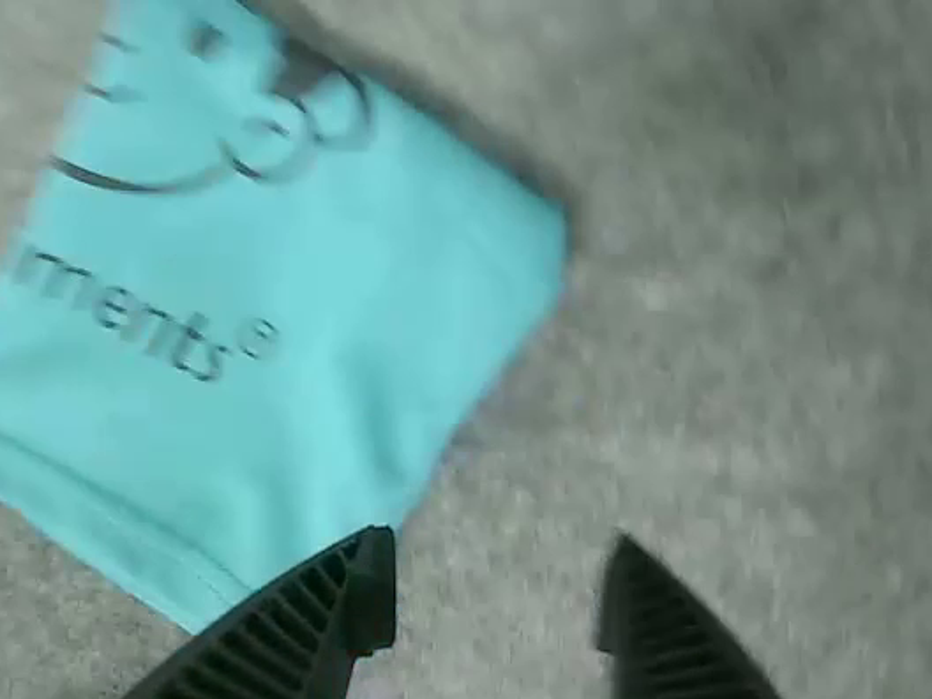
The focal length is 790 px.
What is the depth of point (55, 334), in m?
0.245
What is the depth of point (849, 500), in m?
0.230
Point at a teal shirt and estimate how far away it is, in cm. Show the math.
Position in the image: (263, 283)
Edges: (77, 555), (379, 84)
Size in pixels = sqrt((379 - 77)^2 + (555 - 84)^2) = 560 px
Actual size ≈ 16.8 cm
Depth = focal length * actual size / size in pixels = 790 * 16.8 / 560 = 23.7 cm
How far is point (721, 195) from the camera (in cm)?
22.4
